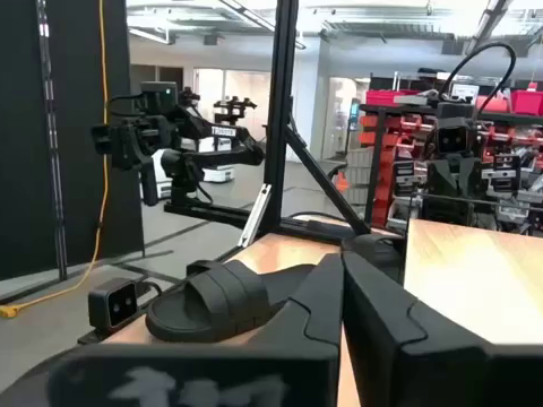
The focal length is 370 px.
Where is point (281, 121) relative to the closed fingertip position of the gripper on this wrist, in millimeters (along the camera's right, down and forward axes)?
(1, -183, 625)

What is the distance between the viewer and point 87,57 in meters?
2.060

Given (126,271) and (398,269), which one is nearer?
(398,269)

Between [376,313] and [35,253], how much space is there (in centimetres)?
231.5

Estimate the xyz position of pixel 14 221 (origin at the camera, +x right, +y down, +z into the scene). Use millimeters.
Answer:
(-1271, 87, 1912)

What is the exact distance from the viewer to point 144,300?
1.582 ft

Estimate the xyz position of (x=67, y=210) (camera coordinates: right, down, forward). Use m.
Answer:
(-1.107, 0.040, 2.081)

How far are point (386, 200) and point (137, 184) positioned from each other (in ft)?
5.215

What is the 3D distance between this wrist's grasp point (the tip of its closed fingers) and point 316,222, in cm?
70.4

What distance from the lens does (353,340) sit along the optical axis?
0.085 m

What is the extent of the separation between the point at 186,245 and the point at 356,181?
1.305 meters

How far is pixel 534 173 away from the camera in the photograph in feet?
5.725

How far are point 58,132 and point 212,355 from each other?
2291mm

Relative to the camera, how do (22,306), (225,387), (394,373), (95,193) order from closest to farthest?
1. (225,387)
2. (394,373)
3. (22,306)
4. (95,193)

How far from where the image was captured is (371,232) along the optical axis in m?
0.726

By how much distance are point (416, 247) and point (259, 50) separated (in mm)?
4605

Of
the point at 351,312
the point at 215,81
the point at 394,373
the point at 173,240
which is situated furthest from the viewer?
the point at 215,81

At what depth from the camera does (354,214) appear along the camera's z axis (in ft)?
2.372

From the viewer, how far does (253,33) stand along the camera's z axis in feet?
14.696

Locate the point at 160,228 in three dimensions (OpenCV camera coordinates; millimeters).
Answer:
(-875, 202, 2981)

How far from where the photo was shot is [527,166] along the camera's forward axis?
174.9 cm

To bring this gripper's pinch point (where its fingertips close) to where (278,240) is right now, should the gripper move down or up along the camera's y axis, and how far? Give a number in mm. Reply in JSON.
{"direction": "down", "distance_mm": 56}

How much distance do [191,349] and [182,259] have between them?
8.181 feet

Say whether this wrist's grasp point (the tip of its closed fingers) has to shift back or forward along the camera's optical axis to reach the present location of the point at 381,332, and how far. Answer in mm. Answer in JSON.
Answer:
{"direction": "back", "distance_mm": 44}

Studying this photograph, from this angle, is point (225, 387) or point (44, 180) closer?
point (225, 387)

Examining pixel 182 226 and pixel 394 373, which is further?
pixel 182 226

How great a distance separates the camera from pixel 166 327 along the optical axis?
39.8 cm
